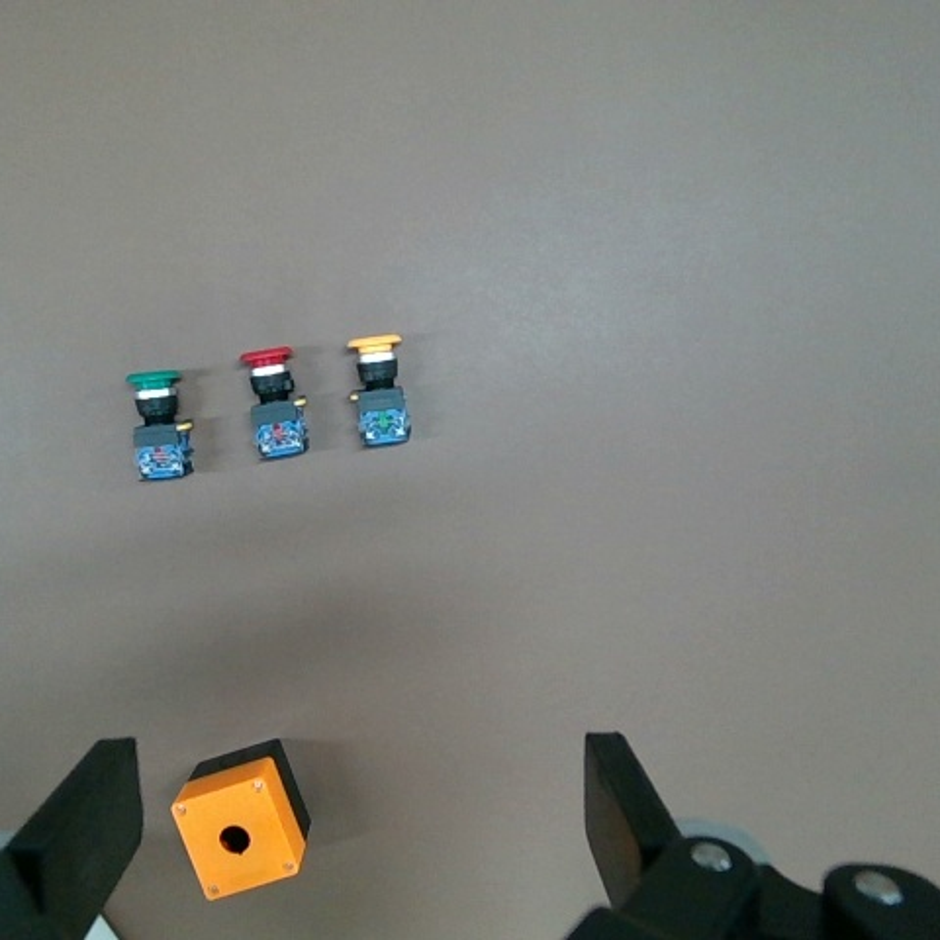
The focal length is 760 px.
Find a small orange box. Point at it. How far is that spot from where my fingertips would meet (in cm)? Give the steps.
Where the fingertips would meet: pixel (361, 749), depth ≈ 16.4 cm
Small orange box: pixel (239, 813), depth ≈ 53.7 cm
Forward = object depth - fingertip depth = 53.7 - 16.4 = 37.3 cm
Right of the fingertips ≈ -11.2 cm
Down from the fingertips ≈ 18.3 cm
Straight-line distance = √(forward² + right² + down²) = √(37.3² + (-11.2)² + 18.3²) = 43.0 cm
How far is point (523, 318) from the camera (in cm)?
55.9
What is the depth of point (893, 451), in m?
0.564
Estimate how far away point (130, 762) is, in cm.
14.6
